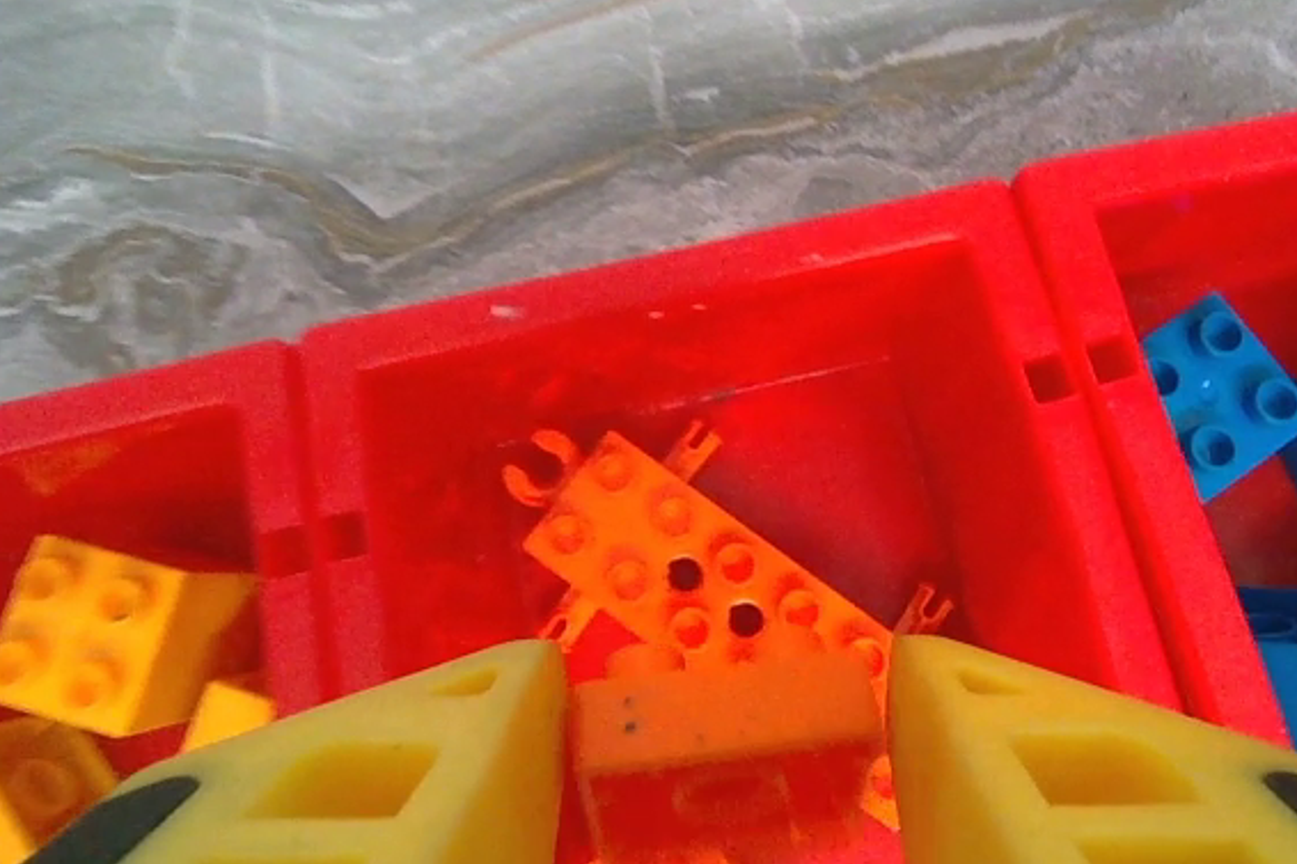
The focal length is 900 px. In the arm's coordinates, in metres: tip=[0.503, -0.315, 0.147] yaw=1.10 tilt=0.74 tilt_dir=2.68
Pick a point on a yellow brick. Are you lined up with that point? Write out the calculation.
Yellow brick: pixel (111, 638)
Spot straight below the gripper: (722, 690)
Error right in the image ≈ -0.119 m
Error up in the image ≈ 0.004 m
Image right, in the arm's axes = (cos(yaw), sin(yaw)) = (cos(1.10), sin(1.10)) = (0.454, 0.891)
Image up, in the arm's axes = (-sin(yaw), cos(yaw)) = (-0.891, 0.454)
Move = error right × image right + error up × image up = -0.119 × (0.454, 0.891) + 0.004 × (-0.891, 0.454) = (-0.058, -0.104) m
Target = tip + move = (0.503, -0.315) + (-0.058, -0.104) = (0.445, -0.419) m
Length of the move = √((-0.058)² + (-0.104)²) = 0.119 m
Lined up (within 0.02 m)? 0.119 ≥ 0.02, so no
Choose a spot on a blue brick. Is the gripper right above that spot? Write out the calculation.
Blue brick: pixel (1236, 406)
Spot straight below the gripper: (722, 690)
Error right in the image ≈ 0.099 m
Error up in the image ≈ 0.047 m
Image right, in the arm's axes = (cos(yaw), sin(yaw)) = (cos(1.10), sin(1.10)) = (0.454, 0.891)
Image up, in the arm's axes = (-sin(yaw), cos(yaw)) = (-0.891, 0.454)
Move = error right × image right + error up × image up = 0.099 × (0.454, 0.891) + 0.047 × (-0.891, 0.454) = (0.003, 0.110) m
Target = tip + move = (0.503, -0.315) + (0.003, 0.110) = (0.506, -0.205) m
Length of the move = √(0.003² + 0.110²) = 0.110 m
Lined up (within 0.02 m)? 0.110 ≥ 0.02, so no
